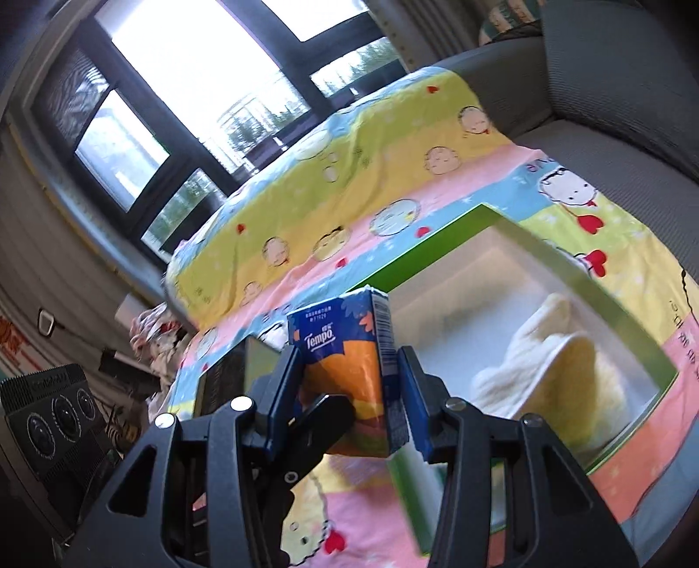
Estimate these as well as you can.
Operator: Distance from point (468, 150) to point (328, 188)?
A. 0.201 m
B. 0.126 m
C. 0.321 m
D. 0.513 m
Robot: C
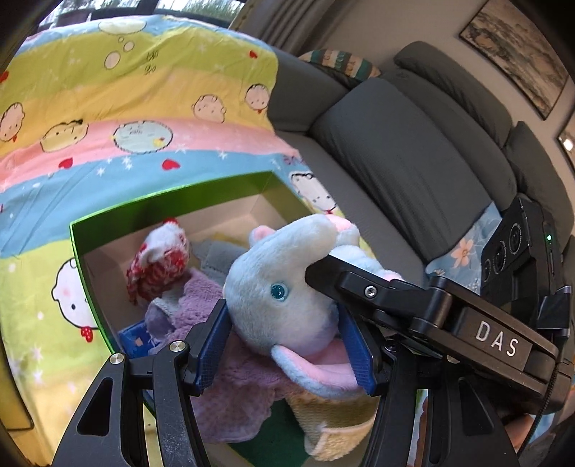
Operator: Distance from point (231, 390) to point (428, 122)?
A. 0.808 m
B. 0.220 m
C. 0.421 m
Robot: A
